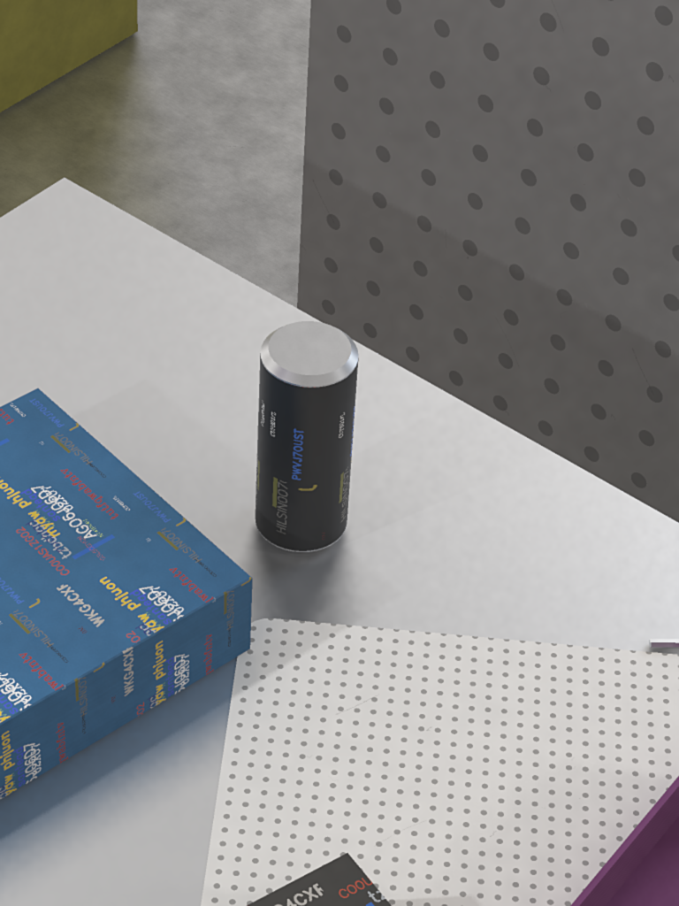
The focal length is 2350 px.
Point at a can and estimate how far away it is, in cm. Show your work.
Pixel: (305, 435)
Opposite edges: (257, 434), (351, 438)
Span in the image = sqrt((351 - 257)**2 + (438 - 434)**2) = 94 px
Actual span ~ 5.2 cm
Depth = focal length * actual span / span in the image = 2350 * 5.2 / 94 = 130.0 cm
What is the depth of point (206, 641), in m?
1.25
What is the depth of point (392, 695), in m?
1.26
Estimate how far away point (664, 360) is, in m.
1.71
